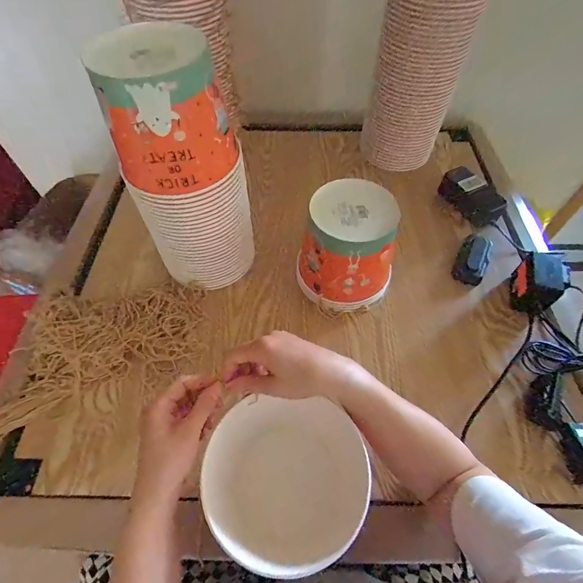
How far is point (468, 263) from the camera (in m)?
0.622
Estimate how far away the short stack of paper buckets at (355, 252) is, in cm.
55.1
